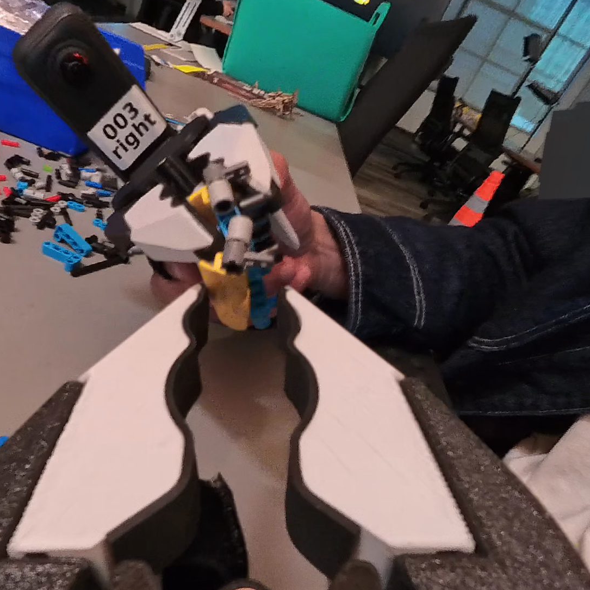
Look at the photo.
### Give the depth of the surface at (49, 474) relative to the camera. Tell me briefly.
6.7 cm or so.

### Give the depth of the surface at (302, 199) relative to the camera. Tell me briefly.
30.0 cm or so.

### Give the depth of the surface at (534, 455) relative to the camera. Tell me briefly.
39.6 cm or so.

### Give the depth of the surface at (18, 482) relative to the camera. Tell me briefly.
6.5 cm or so.

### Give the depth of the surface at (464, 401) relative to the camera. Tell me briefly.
40.3 cm or so.

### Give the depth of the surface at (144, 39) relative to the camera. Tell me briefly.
134.3 cm or so.

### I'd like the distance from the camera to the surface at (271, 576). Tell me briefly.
Maybe 19.6 cm.

